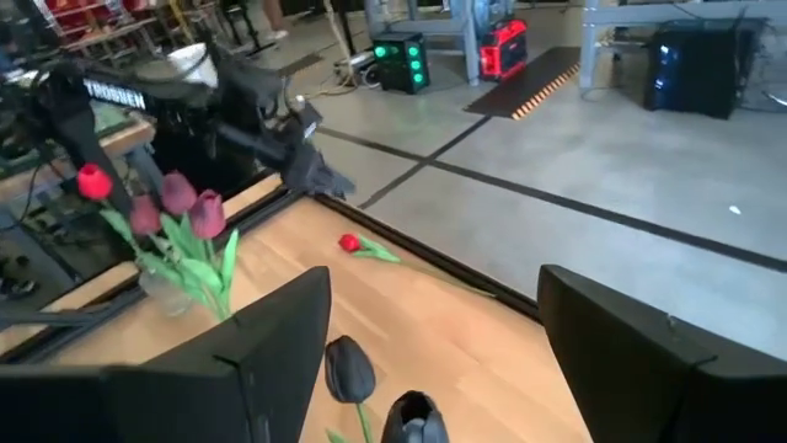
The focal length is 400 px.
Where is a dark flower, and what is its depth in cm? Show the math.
Pixel: (351, 380)
Edge pixels: (332, 340), (362, 401)
Apparent span = sqrt((362 - 332)^2 + (401 - 340)^2) = 68 px
True span ≈ 4.5 cm
Distance = focal length * true span / apparent span = 400 * 4.5 / 68 = 26.5 cm
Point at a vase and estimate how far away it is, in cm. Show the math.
Pixel: (167, 295)
Edge pixels: (142, 270), (184, 312)
Apparent span = sqrt((184 - 142)^2 + (312 - 270)^2) = 59 px
True span ≈ 10.9 cm
Distance = focal length * true span / apparent span = 400 * 10.9 / 59 = 73.9 cm
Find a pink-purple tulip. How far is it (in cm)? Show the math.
Pixel: (205, 213)
Edge pixels: (202, 193), (211, 238)
Apparent span = sqrt((211 - 202)^2 + (238 - 193)^2) = 46 px
True span ≈ 4.4 cm
Distance = focal length * true span / apparent span = 400 * 4.4 / 46 = 38.3 cm
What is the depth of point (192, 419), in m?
0.046
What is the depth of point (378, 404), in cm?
52.0
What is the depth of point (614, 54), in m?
2.834
